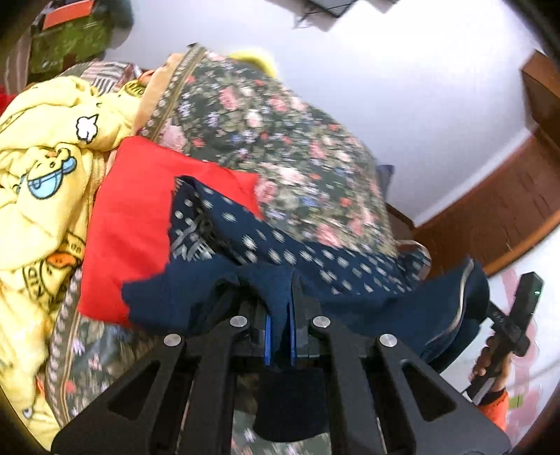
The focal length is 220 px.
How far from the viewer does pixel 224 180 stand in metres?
0.299

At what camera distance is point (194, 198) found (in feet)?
0.751

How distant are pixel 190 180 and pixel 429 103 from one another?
1.583m

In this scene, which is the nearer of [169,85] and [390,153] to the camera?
[169,85]

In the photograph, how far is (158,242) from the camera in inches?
8.46

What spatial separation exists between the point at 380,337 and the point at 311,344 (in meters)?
0.026

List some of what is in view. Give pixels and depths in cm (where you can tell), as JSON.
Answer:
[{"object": "folded red cloth", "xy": [140, 217], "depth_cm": 20.7}, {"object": "yellow cartoon blanket", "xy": [45, 168]}]

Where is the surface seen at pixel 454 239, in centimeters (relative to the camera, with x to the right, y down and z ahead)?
(165.2, 12.6, 154.3)

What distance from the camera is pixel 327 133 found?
0.534 metres

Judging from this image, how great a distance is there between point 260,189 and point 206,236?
0.171m

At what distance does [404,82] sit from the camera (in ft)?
3.090

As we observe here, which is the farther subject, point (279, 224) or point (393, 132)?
point (393, 132)

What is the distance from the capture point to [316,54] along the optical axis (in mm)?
881

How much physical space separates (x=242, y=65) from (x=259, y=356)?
54.5 centimetres

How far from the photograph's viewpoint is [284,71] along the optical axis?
0.979 m

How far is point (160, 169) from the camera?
0.801 ft

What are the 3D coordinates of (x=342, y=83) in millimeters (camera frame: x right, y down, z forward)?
(364, -837, 1024)

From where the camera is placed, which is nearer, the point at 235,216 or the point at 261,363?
the point at 261,363
